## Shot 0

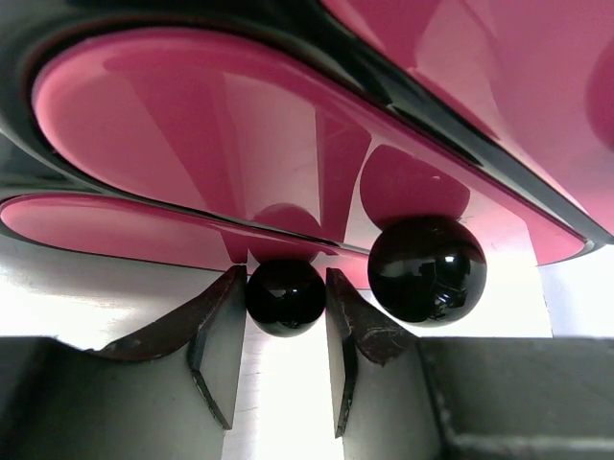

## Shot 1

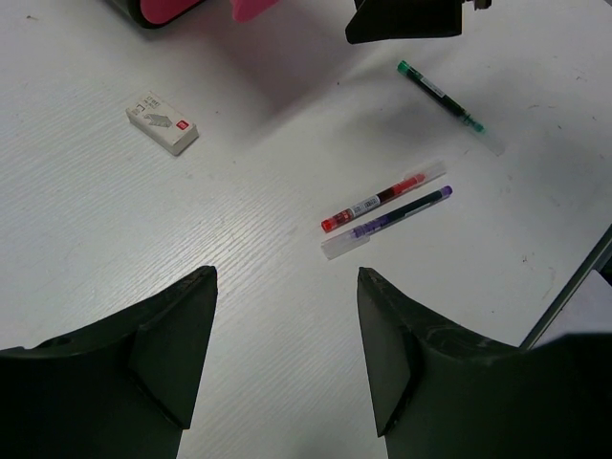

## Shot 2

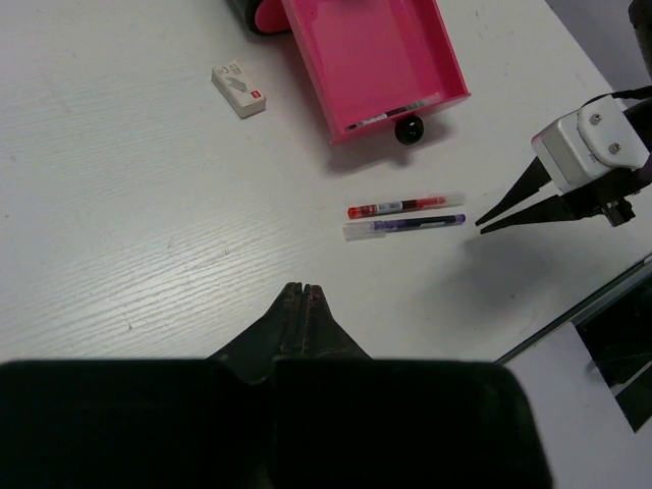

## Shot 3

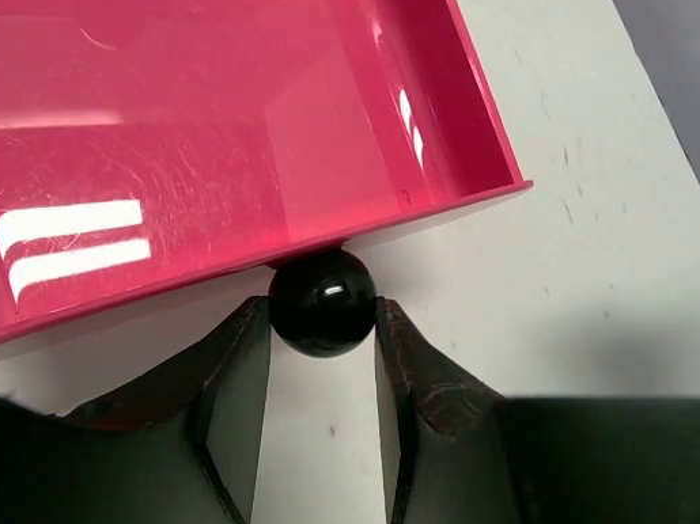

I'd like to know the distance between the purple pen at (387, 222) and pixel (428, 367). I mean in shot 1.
roughly 28.4 centimeters

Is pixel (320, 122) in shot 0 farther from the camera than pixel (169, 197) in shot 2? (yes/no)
no

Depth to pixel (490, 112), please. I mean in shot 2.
roughly 51.1 centimeters

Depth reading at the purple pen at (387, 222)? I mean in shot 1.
roughly 34.1 centimeters

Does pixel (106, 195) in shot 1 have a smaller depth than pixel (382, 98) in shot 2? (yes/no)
yes

